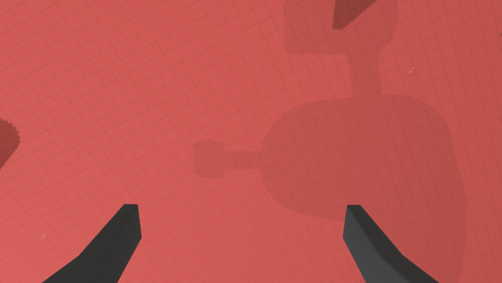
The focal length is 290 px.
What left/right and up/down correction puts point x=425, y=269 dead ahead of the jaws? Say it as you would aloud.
Right: thirteen centimetres, down: nine centimetres
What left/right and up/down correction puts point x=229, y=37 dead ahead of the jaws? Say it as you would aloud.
Left: one centimetre, up: seven centimetres
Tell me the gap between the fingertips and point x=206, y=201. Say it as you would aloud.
Eight centimetres
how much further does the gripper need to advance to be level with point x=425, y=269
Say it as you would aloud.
Seven centimetres
